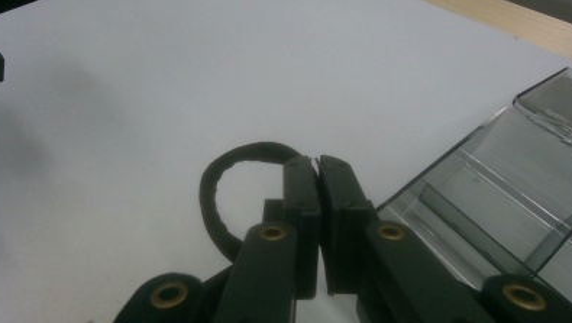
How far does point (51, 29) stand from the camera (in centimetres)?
30.6

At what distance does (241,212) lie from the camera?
19.2 centimetres

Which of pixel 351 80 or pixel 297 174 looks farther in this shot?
pixel 351 80

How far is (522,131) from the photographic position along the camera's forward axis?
172mm

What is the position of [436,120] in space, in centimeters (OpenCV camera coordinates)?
(11.0, -3.0, 22.8)

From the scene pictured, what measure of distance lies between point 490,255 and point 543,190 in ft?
0.179

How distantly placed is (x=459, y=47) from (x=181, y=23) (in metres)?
0.259

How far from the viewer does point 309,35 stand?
0.290 meters

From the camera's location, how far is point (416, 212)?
18.4cm

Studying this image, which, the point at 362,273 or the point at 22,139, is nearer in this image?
the point at 362,273

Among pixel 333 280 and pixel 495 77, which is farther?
pixel 495 77

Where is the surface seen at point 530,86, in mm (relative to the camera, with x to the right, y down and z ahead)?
(194, -60, 246)

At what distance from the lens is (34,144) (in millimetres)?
230

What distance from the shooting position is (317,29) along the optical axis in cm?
29.4

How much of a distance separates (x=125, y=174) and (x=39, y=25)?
22.2 centimetres

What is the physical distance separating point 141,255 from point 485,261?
0.190 meters

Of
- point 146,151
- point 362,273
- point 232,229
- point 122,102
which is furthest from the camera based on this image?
point 122,102

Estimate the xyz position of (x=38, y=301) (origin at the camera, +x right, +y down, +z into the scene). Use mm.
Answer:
(-134, 76, 169)

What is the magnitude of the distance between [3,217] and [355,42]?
0.961 feet

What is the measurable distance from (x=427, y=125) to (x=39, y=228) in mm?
265

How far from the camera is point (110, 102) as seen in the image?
0.251 m

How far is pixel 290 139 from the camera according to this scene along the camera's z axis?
22.2cm

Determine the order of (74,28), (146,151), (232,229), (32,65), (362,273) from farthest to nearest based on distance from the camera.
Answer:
(74,28) → (32,65) → (146,151) → (232,229) → (362,273)
